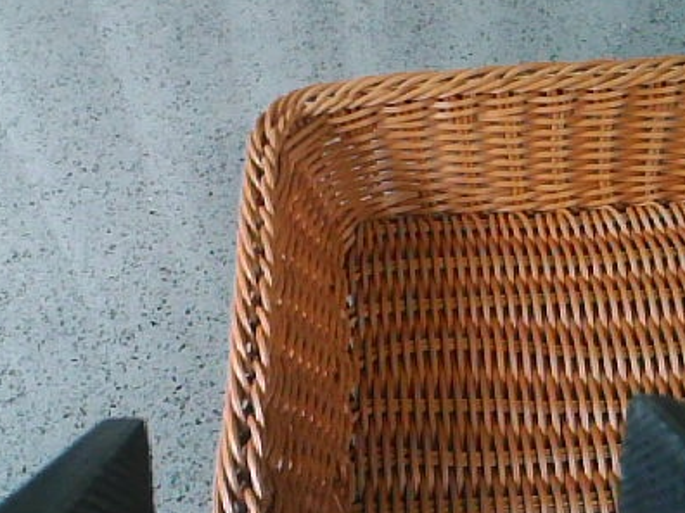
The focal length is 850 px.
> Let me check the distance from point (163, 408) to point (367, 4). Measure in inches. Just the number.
11.0
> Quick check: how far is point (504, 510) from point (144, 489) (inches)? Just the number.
8.7
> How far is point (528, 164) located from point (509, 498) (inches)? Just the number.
5.8
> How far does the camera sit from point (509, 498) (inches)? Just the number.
12.0
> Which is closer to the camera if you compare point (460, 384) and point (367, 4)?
point (460, 384)
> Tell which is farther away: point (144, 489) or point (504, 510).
point (504, 510)
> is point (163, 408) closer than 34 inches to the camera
yes
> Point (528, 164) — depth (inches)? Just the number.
14.8
